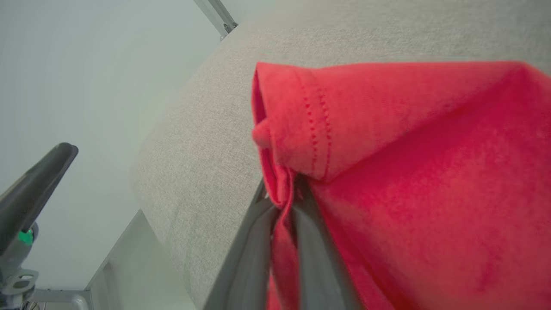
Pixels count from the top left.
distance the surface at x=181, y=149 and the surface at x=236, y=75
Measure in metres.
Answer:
~0.142 metres
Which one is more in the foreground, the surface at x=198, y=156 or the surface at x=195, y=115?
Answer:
The surface at x=198, y=156
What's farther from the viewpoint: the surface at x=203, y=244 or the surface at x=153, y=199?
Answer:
The surface at x=153, y=199
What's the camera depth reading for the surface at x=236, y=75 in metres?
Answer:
~0.333 metres
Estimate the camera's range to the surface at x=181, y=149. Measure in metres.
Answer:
~0.317 metres
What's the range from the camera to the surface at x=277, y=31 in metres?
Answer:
~0.353 metres
